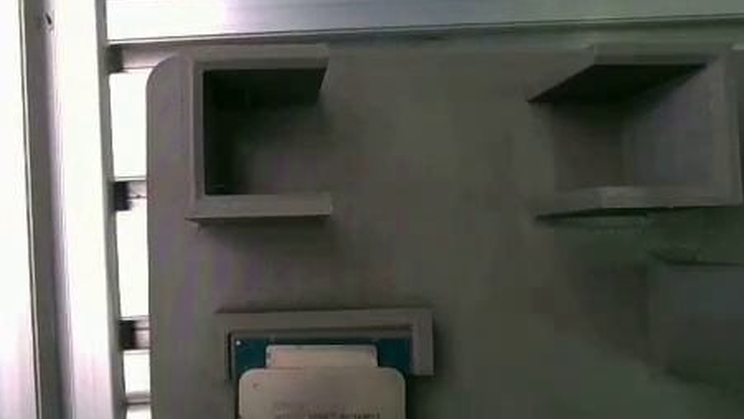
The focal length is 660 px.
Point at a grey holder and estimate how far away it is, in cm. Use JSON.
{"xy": [644, 121], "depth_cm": 17.4}
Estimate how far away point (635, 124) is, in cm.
17.9
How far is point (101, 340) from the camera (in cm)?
18.7
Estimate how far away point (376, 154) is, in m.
0.18
